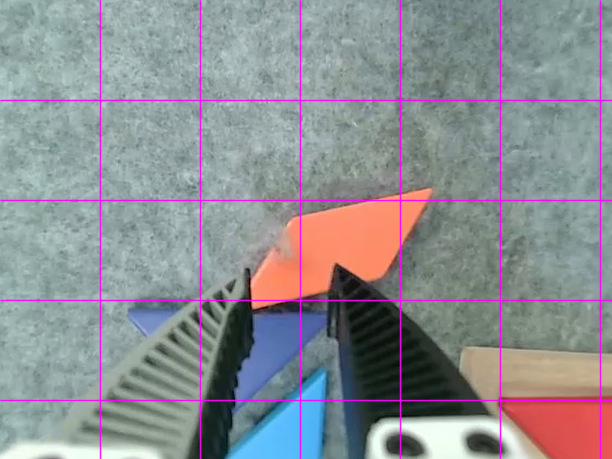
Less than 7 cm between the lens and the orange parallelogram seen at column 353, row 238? No
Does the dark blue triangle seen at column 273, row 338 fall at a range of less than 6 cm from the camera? No
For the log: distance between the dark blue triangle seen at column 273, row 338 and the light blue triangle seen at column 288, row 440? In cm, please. 3.4 cm
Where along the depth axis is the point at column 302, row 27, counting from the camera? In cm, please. 16.5 cm
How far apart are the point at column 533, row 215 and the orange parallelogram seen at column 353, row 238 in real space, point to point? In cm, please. 6.8 cm
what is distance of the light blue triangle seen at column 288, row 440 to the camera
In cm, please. 15.7 cm
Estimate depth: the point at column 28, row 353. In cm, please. 15.7 cm
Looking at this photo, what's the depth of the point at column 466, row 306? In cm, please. 17.2 cm
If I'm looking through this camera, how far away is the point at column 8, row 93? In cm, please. 15.5 cm
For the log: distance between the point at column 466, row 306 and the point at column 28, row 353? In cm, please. 14.6 cm
